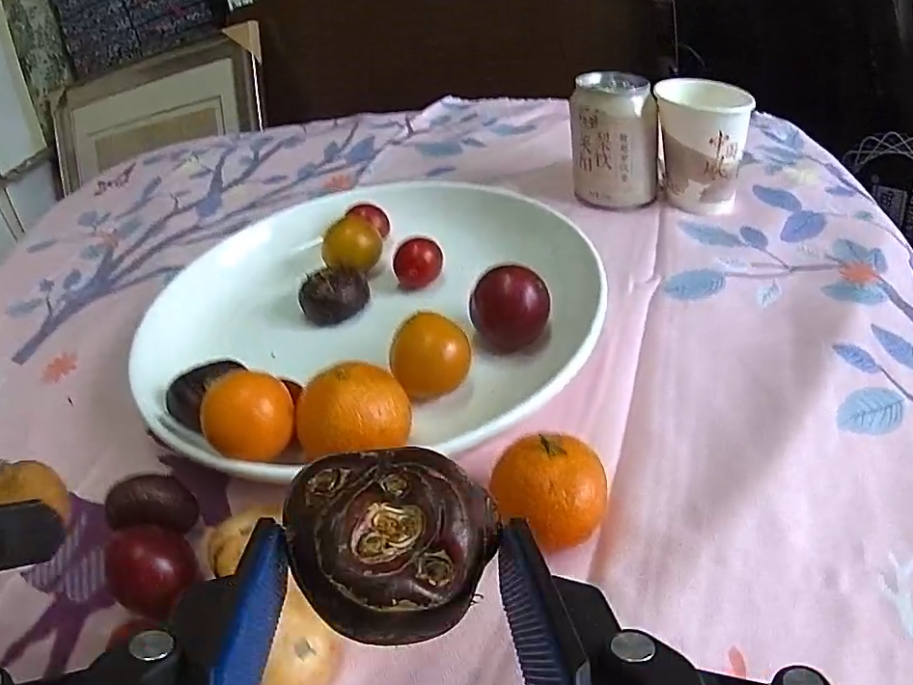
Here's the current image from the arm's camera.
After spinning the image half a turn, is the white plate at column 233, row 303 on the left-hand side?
No.
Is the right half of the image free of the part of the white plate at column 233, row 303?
Yes.
